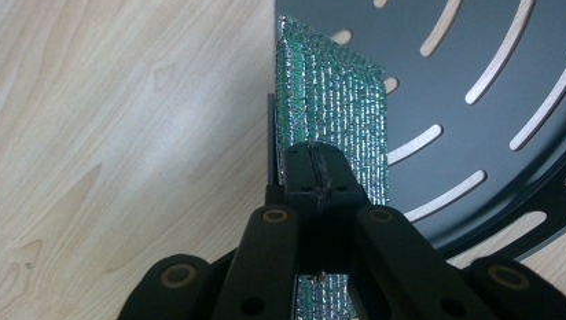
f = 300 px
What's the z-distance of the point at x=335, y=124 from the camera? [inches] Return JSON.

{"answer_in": 5.5}

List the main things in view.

Black gripper, glittery green object, dark slotted round item, wooden surface

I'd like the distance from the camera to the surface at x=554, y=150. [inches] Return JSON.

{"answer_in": 7.1}

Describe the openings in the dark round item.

Curved, elongated slots with rounded ends

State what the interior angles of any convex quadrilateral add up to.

The interior angles of any convex quadrilateral add up to 360 degrees.

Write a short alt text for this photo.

Black gripper over a shiny green striped object

